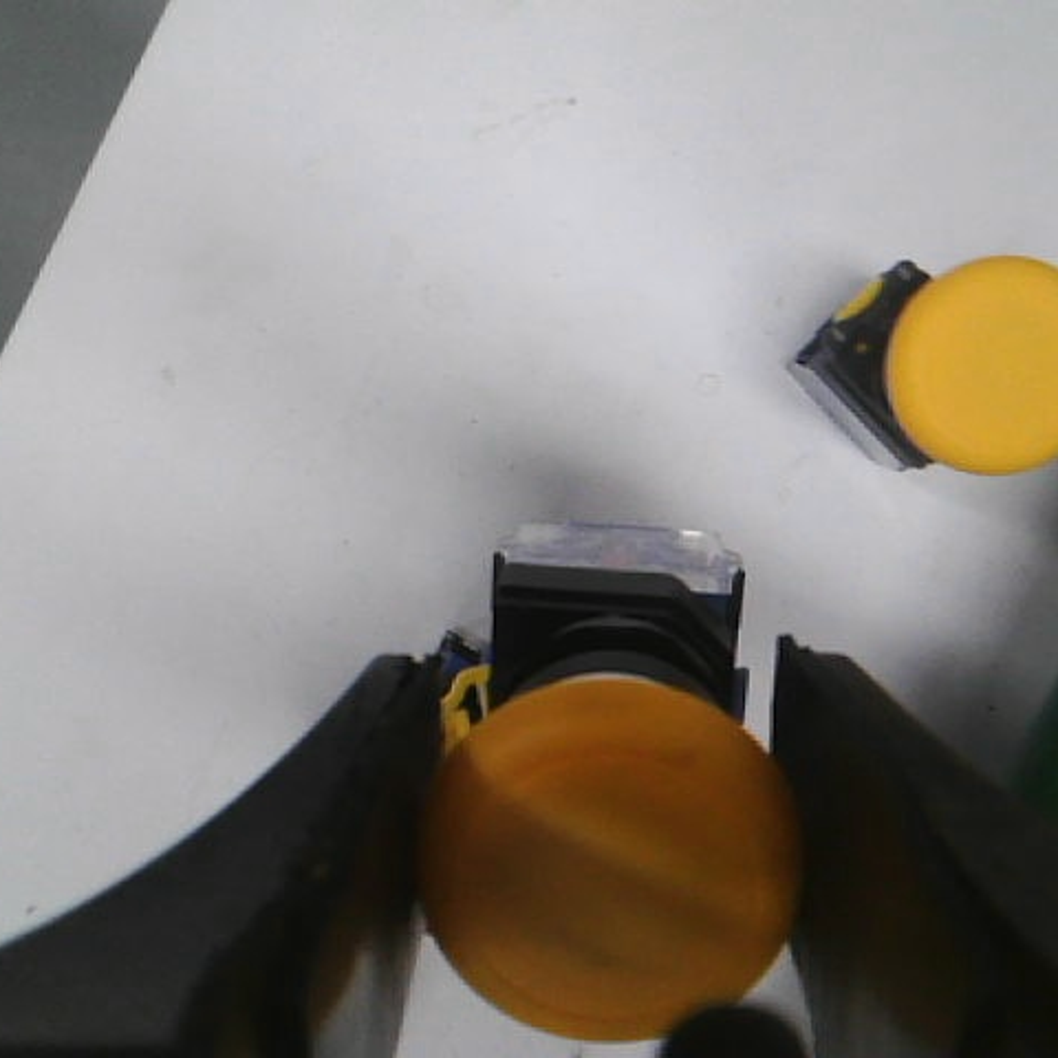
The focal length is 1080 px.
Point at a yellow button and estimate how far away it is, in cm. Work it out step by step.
Position in the image: (1001, 347)
Edges: (998, 256), (998, 472)
Apparent span = 472 - 256 = 216 px
Real span ≈ 3.7 cm
Distance from the camera = focal length · real span / apparent span = 1080 · 3.7 / 216 = 18.5 cm
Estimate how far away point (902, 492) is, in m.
0.265
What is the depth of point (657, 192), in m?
0.256
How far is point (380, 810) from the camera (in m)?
0.093
